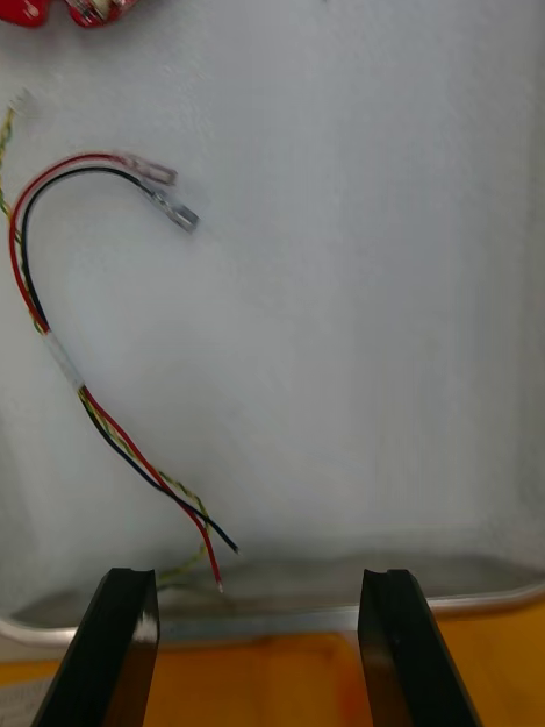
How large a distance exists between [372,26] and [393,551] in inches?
7.83

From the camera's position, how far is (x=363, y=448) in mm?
189

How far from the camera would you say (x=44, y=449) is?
18.7 centimetres

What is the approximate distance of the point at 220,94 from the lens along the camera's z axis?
149 millimetres

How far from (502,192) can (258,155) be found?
0.086 metres

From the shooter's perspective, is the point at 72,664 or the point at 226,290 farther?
the point at 226,290

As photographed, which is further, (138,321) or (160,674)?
(160,674)

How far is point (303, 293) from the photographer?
0.557 feet

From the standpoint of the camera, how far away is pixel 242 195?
159mm

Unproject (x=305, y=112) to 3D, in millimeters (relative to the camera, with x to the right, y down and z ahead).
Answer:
(11, -84, 151)

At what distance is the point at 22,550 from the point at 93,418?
7.2 centimetres

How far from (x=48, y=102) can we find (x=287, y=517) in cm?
18.0

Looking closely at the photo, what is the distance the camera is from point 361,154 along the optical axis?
15.6 centimetres

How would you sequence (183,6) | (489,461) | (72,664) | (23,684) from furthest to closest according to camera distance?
(23,684) → (489,461) → (183,6) → (72,664)

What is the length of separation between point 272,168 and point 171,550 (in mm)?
163

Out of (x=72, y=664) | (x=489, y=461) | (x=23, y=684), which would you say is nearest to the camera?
(x=72, y=664)

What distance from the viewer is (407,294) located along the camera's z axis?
0.560ft

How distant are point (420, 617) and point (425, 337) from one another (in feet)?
0.359

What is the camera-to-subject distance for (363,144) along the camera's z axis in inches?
6.09

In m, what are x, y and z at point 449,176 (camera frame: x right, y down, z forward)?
(0.061, -0.065, 0.158)

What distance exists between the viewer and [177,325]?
0.565 feet

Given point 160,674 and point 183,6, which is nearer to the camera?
point 183,6

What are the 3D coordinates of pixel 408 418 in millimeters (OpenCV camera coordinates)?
(54, 22, 185)
